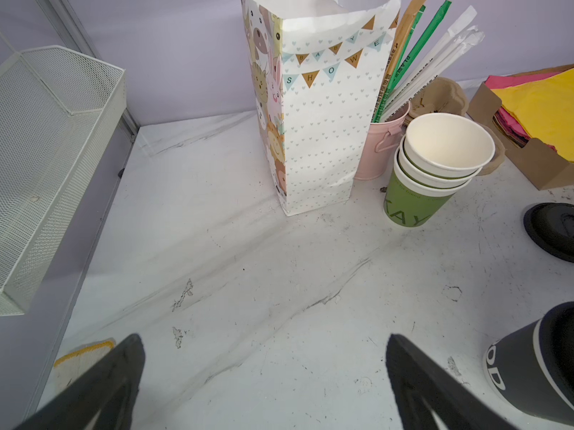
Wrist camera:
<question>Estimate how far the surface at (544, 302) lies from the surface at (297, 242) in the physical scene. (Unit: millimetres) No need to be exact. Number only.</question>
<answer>318</answer>
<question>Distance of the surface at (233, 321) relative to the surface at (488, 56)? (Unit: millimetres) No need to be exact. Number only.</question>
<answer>754</answer>
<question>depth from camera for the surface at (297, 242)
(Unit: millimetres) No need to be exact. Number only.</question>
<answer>392</answer>
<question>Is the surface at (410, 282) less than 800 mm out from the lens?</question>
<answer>yes</answer>
